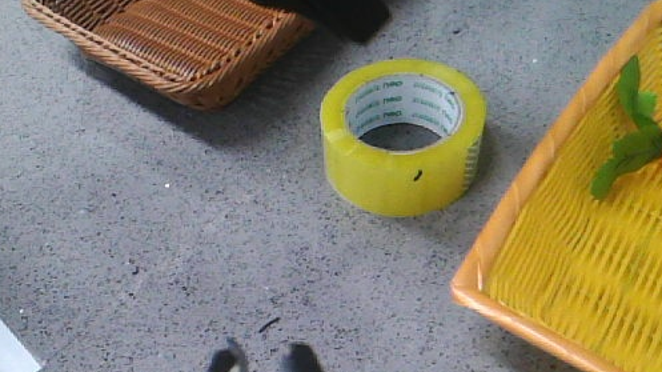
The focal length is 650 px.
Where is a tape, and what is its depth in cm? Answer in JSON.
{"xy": [429, 95], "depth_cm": 48.3}
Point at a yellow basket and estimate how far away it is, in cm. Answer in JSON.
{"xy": [569, 268], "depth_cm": 39.4}
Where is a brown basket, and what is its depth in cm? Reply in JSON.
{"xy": [143, 4], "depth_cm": 66.2}
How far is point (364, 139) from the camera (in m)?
0.512
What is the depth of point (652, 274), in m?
0.390
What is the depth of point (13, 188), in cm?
54.0
